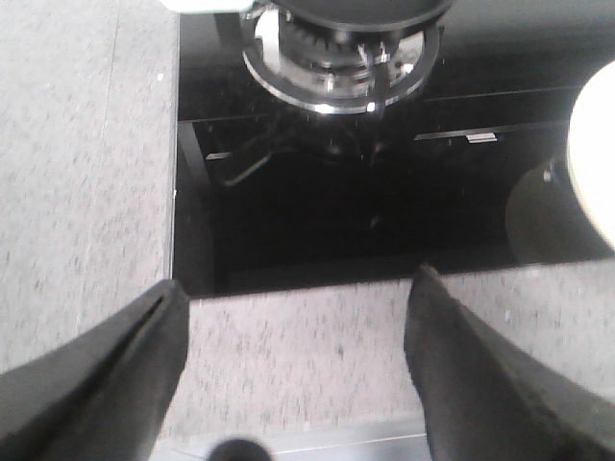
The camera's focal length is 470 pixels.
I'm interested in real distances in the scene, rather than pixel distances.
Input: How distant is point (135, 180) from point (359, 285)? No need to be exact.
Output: 19 cm.
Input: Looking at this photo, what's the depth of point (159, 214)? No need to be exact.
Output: 35 cm.
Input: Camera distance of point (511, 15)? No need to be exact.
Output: 45 cm.
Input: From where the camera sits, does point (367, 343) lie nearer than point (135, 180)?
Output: Yes.
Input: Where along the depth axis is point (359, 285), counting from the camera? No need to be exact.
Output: 32 cm.
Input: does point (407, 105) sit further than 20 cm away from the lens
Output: Yes.
